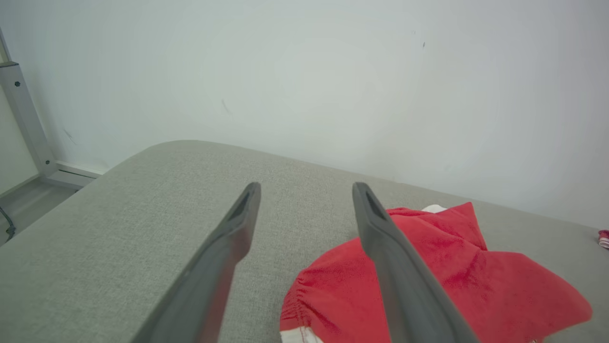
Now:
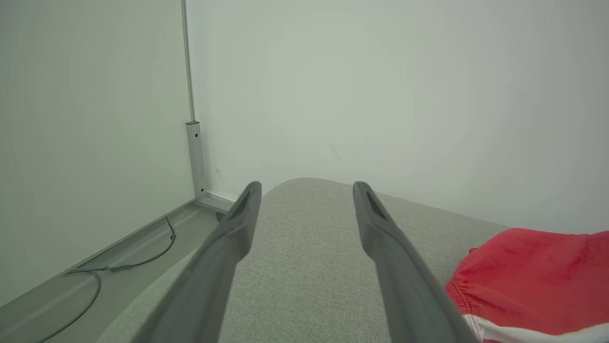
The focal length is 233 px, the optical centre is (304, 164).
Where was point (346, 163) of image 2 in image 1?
[239, 120]
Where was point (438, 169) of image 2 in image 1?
[338, 125]
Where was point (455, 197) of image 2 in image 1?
[353, 154]
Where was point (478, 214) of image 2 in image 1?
[373, 169]
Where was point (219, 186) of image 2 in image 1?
[76, 155]
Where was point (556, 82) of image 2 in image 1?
[451, 32]
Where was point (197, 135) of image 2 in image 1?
[19, 84]
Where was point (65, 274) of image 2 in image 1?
out of view
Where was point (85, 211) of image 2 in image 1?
out of view
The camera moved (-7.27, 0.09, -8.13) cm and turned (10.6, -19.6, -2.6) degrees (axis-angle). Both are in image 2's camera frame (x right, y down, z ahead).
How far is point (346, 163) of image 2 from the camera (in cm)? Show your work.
Same point in image 1: (239, 120)
Lens distortion: small
Without the rotation = (239, 120) rotated by (-10.6, 19.6, 2.6) degrees = (322, 164)
Shift in x = 322 - 346 = -24 px
Pixels from centre = 322 - 304 = 18 px
Depth = (focal length * move right - pixels from centre * move ahead) / shift = (233 * (-7.27) - 18 * (-8.13)) / (-24) = (-1693.91 - (-146.34)) / (-24) = -1547.57 / (-24) = 64.5 cm
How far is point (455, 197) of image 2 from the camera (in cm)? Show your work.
Same point in image 1: (353, 154)
Lens distortion: small
Without the rotation = (353, 154) rotated by (-10.6, 19.6, 2.6) degrees = (447, 204)
Shift in x = 447 - 455 = -8 px, too small to triangulate
Depth ≈ 55.4 cm
